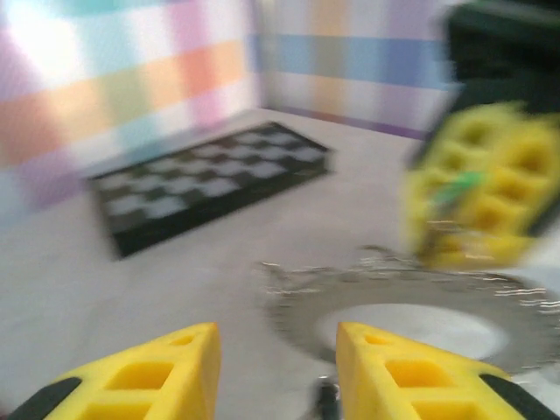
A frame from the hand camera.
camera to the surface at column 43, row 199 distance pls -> approx. 56.1cm
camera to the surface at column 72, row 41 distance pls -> approx. 52.9cm
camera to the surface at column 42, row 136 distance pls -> approx. 53.5cm
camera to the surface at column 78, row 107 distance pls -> approx. 56.2cm
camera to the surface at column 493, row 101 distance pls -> approx. 12.0cm
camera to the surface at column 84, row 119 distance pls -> approx. 57.6cm
